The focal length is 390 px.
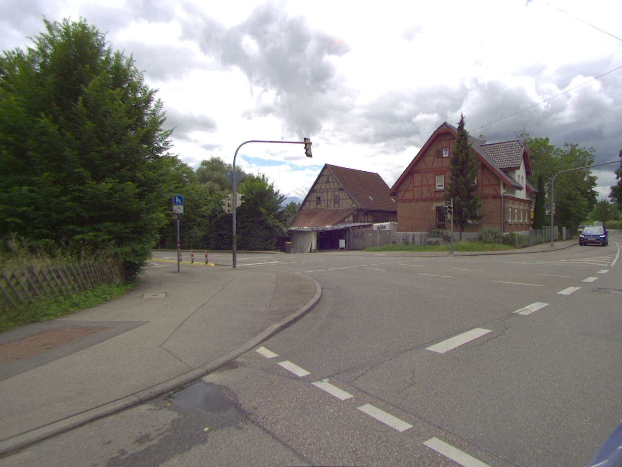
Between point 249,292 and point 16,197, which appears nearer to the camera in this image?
point 249,292

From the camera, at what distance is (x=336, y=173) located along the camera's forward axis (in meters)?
52.3

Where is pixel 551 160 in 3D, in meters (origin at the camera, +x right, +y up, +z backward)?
(28.33, 8.33, -44.43)

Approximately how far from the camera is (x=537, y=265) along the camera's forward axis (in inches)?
620

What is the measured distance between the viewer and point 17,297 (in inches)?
251

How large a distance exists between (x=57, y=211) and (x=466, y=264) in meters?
15.1

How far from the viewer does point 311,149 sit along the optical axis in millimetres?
20764

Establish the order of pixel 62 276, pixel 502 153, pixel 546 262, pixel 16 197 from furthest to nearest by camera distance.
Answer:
pixel 502 153, pixel 546 262, pixel 16 197, pixel 62 276

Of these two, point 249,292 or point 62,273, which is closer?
point 62,273

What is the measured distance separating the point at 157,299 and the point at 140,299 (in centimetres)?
36

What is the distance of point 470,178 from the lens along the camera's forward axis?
2955 cm

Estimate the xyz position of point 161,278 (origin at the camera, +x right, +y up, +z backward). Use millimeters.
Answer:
(-4931, -1449, -13024)

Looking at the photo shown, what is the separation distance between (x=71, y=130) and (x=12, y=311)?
6.02 meters

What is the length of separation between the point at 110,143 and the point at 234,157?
6.69 meters

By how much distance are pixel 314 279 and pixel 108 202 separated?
5.90 metres

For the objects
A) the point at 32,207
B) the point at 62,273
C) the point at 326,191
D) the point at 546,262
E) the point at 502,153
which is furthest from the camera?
the point at 326,191

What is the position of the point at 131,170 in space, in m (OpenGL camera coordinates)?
(-5.39, 1.83, -11.81)

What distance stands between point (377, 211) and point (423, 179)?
17.8 meters

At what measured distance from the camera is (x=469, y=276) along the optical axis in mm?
12278

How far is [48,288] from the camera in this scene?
690 centimetres

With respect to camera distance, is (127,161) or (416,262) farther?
(416,262)

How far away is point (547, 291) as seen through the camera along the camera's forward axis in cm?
883

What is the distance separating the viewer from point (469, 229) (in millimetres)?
33188
